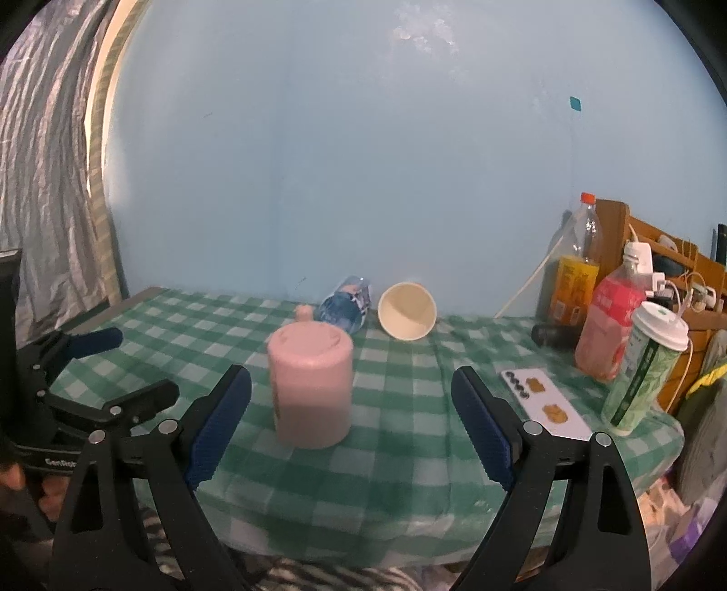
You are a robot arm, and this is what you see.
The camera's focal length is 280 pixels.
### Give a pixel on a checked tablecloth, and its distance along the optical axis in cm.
x=400, y=455, 21.2 centimeters

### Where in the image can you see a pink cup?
x=313, y=386

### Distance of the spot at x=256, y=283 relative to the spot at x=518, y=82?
66.9 centimeters

